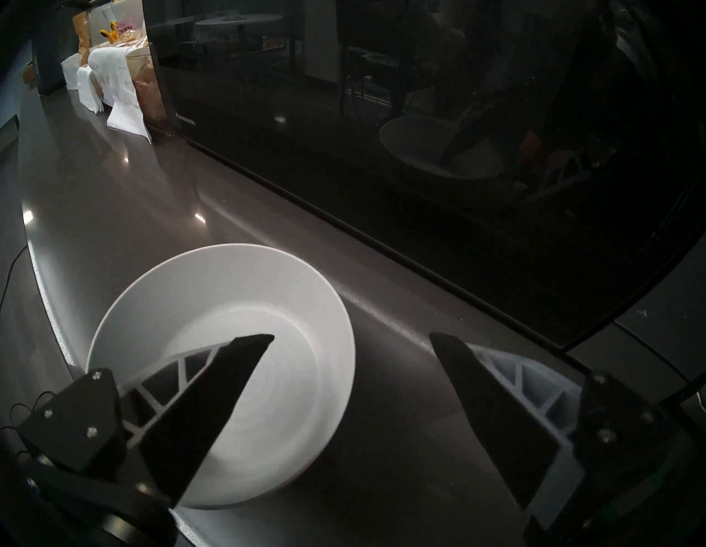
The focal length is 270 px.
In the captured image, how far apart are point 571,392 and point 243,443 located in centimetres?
13.8

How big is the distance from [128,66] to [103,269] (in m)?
0.225

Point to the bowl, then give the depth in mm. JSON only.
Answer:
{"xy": [229, 306], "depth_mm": 162}

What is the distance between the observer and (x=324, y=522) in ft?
0.343

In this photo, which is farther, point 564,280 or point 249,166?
point 249,166

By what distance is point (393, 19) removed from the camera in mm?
100

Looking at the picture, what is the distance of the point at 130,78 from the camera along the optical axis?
23.0cm

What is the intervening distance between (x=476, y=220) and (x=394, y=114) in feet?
0.227

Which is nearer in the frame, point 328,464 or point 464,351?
point 464,351

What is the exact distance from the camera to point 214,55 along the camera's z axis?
17.0 centimetres

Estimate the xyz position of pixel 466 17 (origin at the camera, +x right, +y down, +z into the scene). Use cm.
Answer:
(4.5, -9.6, 8.4)

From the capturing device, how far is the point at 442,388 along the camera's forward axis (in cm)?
14.8

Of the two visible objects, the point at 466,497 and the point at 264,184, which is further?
the point at 264,184

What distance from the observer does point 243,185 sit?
9.74 inches

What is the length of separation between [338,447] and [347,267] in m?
0.115

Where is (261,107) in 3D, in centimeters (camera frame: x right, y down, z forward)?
(-6.2, -11.3, 18.0)

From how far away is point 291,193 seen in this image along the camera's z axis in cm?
22.2

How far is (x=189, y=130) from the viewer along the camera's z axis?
25.8 cm
